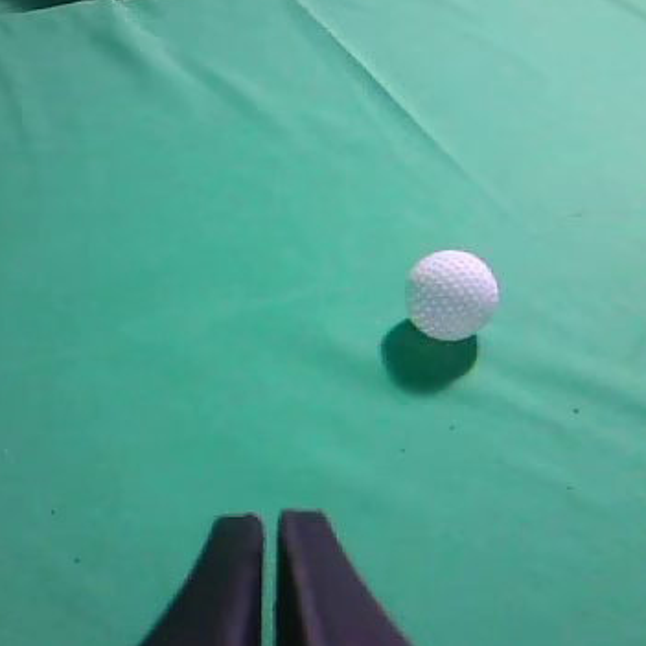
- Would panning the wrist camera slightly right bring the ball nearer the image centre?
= yes
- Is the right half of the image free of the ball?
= no
